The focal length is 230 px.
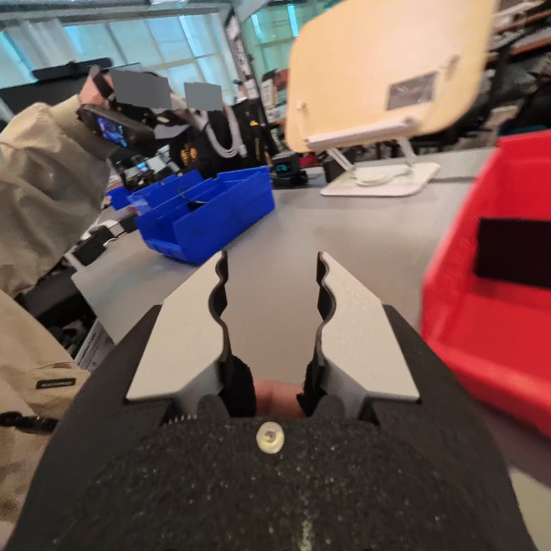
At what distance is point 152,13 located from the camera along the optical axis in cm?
413.1

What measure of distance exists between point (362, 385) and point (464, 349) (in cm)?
20.4

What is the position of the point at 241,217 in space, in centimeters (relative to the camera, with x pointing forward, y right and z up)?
(54.1, -8.0, 13.3)

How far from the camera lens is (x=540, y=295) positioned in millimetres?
222

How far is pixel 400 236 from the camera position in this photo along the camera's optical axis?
36.4cm

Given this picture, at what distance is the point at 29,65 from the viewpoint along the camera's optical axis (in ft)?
11.32

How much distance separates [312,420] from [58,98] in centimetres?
426.5

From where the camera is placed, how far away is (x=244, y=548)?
0.04 meters

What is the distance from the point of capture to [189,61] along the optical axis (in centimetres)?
494.2

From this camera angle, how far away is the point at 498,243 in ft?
0.73

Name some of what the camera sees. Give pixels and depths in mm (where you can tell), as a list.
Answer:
- white cable (236, 135)
- white stand (382, 76): 399 mm
- red bin (490, 299): 233 mm
- grey counter (343, 233): 423 mm
- blue divided bin (207, 215): 471 mm

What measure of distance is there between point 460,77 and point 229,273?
0.46 meters

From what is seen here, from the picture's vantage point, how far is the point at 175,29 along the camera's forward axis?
4623mm

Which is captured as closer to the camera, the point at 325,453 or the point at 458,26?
the point at 325,453

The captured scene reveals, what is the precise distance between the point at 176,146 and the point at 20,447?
1.44 m

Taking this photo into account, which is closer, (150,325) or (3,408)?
(150,325)

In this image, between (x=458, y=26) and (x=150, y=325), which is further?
(x=458, y=26)

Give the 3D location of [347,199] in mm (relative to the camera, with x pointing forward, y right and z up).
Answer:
(531, 162, 172)
